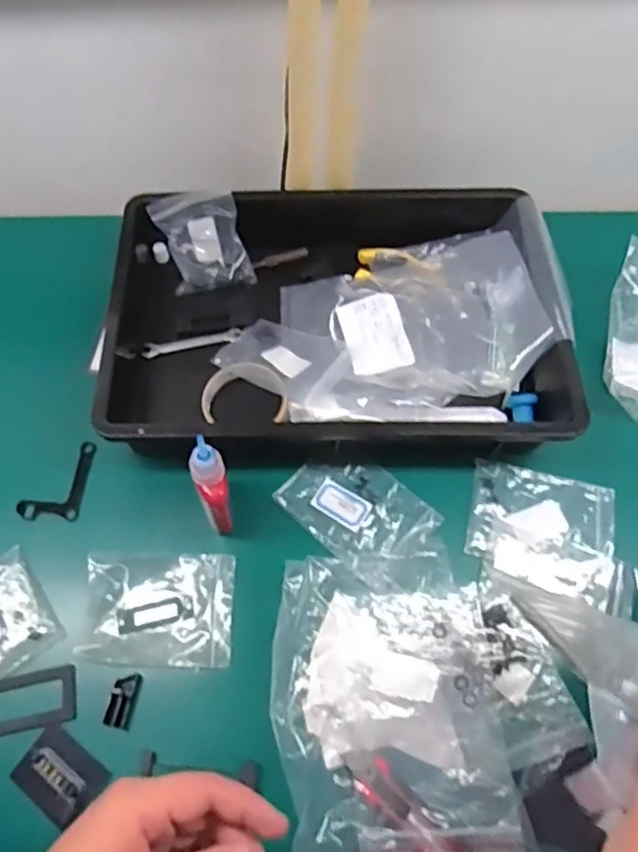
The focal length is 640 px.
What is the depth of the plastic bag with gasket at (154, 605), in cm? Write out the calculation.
Edge pixels: (85, 612), (232, 612)
True size ~ 12.7 cm
Size in pixels = 232 - 85 = 147 px
Depth = focal length * true size / size in pixels = 640 * 12.7 / 147 = 55.3 cm
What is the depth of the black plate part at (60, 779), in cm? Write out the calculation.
Edge pixels: (30, 746), (88, 805)
True size ~ 6.3 cm
Size in pixels = sqrt((88 - 30)**2 + (805 - 746)**2) = 83 px
Depth = focal length * true size / size in pixels = 640 * 6.3 / 83 = 48.6 cm
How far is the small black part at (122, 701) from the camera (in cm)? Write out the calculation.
Edge pixels: (133, 673), (116, 729)
True size ~ 4.8 cm
Size in pixels = sqrt((133 - 116)**2 + (729 - 673)**2) = 59 px
Depth = focal length * true size / size in pixels = 640 * 4.8 / 59 = 52.1 cm
